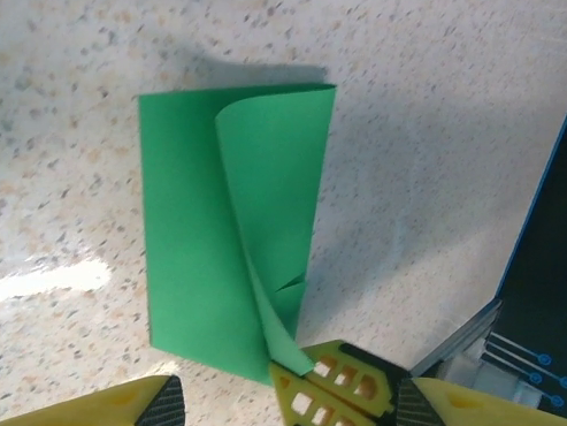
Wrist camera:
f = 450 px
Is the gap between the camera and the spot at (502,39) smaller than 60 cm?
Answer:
yes
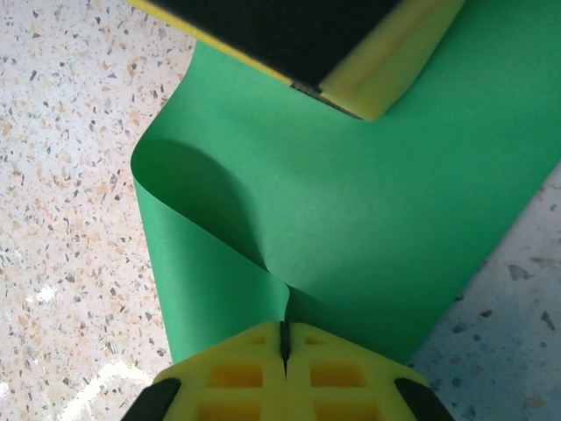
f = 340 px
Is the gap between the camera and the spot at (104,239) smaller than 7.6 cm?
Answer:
no
